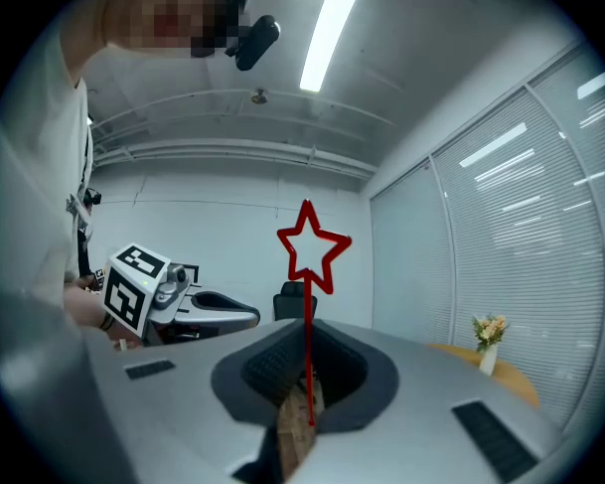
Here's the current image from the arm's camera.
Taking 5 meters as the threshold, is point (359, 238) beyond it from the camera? no
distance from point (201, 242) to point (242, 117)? about 2.16 meters
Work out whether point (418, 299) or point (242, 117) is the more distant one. point (242, 117)
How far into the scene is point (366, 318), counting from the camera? about 1.92 meters
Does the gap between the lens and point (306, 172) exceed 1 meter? yes
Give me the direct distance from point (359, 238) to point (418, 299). about 1.29 meters
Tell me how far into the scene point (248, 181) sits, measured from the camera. about 2.20 meters
